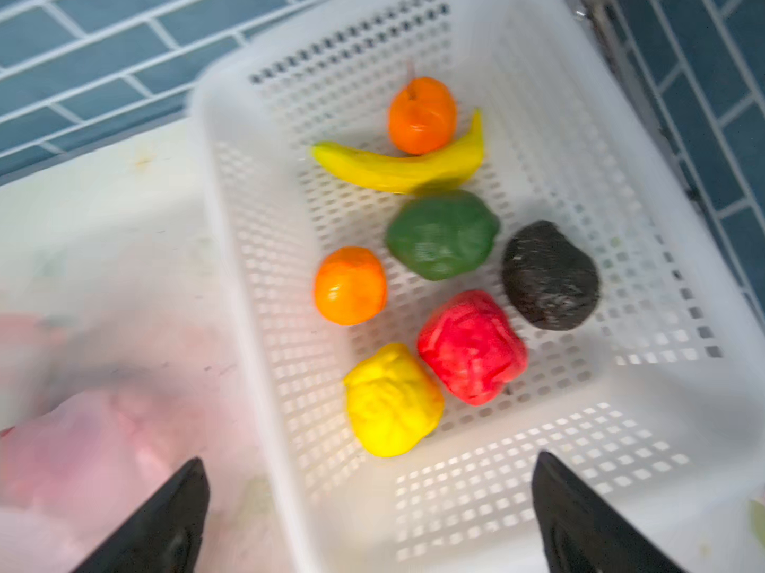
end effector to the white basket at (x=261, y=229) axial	203 mm
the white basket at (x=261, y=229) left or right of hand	left
